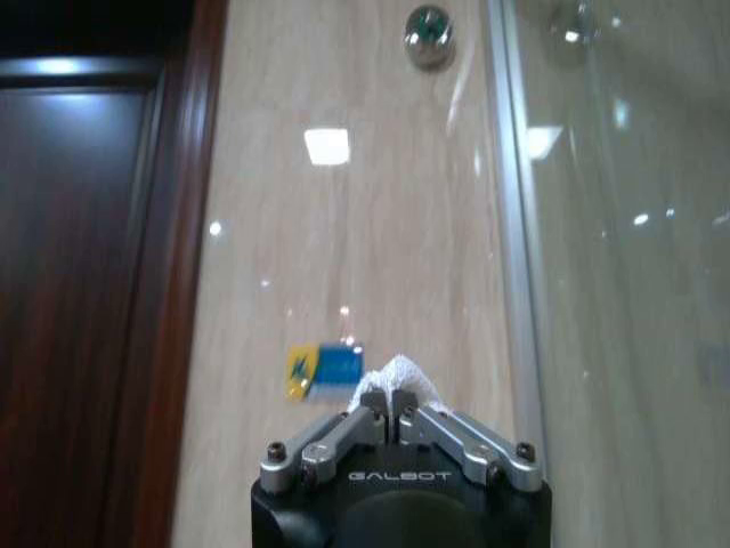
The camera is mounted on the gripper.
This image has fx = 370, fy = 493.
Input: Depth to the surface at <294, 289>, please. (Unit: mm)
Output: ~620 millimetres
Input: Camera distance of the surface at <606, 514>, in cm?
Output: ~43.7 centimetres
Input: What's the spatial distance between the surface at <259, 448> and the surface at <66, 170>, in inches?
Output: ~25.8 inches
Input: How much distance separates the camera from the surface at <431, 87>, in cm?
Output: ~68.6 centimetres
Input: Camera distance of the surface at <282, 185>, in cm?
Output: ~65.8 centimetres
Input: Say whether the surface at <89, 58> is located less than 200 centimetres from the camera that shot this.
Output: yep
